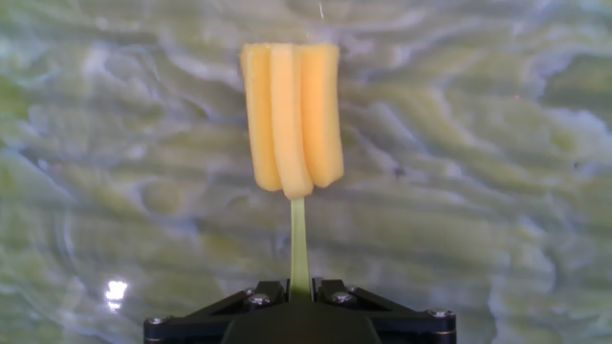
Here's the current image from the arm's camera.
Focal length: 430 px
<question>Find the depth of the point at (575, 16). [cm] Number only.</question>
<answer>21.2</answer>
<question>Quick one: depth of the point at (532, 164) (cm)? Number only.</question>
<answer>24.9</answer>
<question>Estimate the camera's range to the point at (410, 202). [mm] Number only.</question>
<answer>268</answer>
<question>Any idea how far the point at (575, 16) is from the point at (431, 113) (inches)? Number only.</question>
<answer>3.2</answer>
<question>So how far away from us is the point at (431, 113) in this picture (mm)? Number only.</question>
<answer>241</answer>
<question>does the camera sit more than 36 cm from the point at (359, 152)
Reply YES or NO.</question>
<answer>NO</answer>
